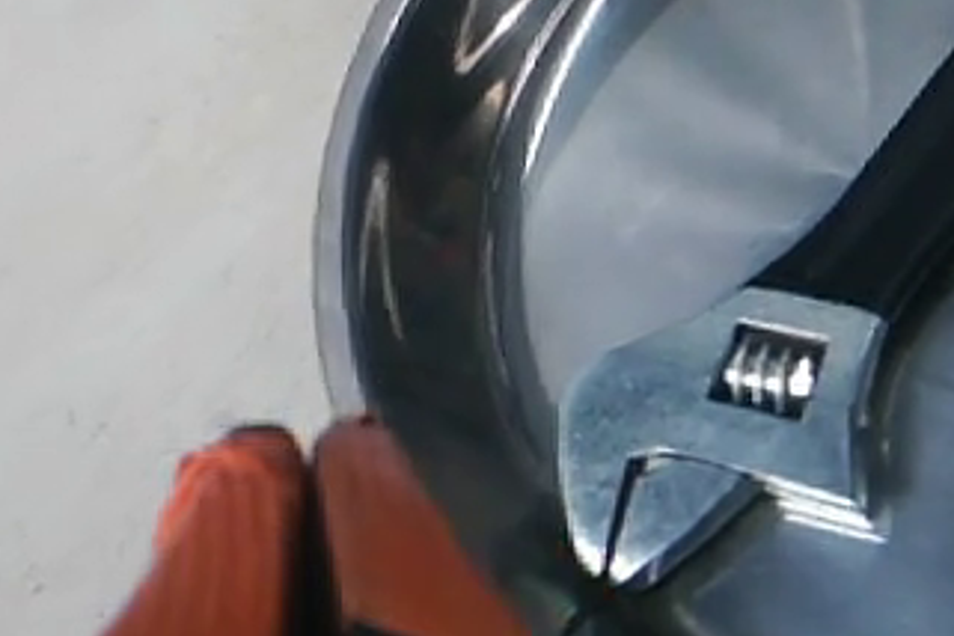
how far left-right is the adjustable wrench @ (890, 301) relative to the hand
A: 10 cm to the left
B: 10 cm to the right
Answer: B
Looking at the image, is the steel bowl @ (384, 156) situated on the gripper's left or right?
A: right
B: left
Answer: A
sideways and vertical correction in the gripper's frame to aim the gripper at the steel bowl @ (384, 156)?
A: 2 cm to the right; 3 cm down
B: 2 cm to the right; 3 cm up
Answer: A
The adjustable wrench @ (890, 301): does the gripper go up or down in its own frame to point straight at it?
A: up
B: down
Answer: B
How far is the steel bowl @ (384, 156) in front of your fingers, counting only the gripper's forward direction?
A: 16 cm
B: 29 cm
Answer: A
